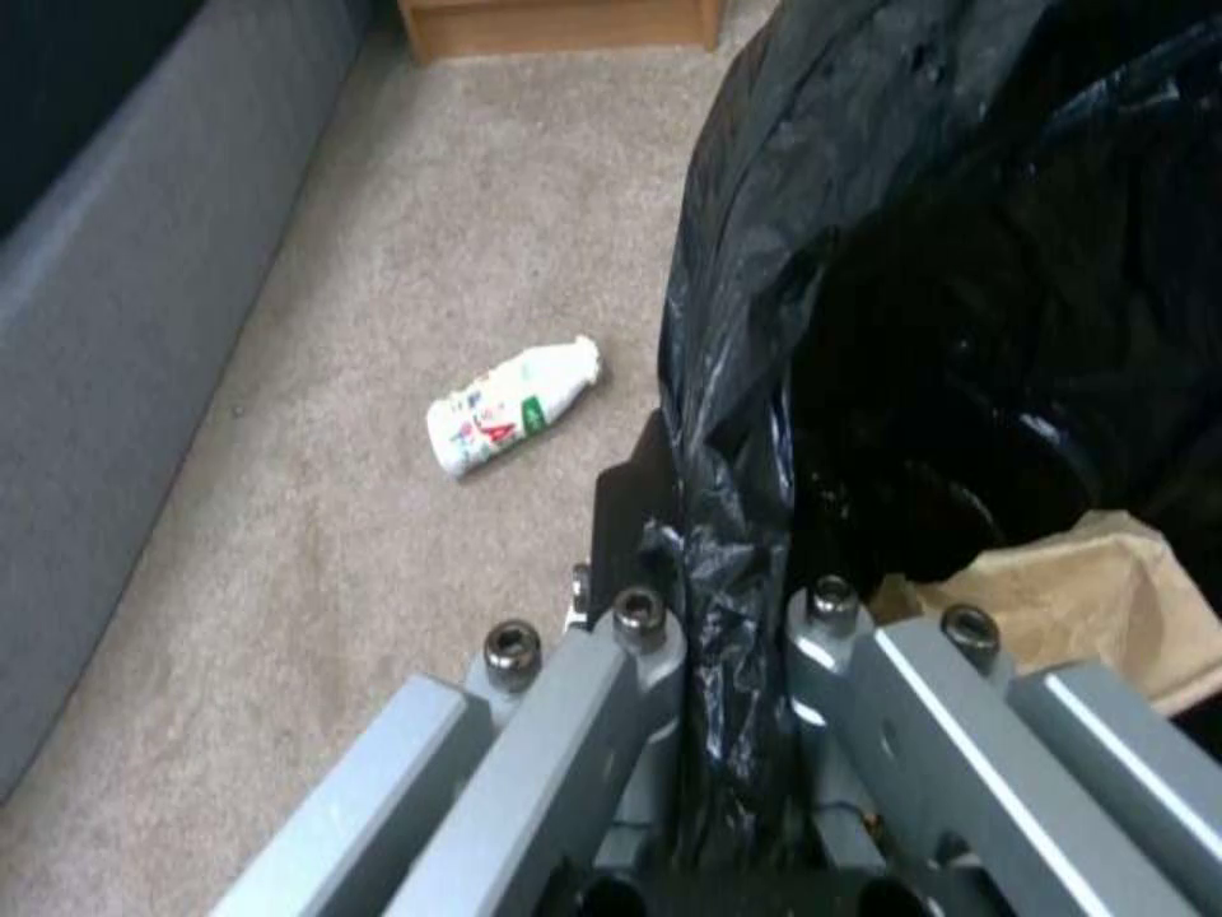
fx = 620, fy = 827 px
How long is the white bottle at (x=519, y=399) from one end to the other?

approx. 14.5 centimetres

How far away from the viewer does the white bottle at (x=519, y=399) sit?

approx. 50.1 centimetres

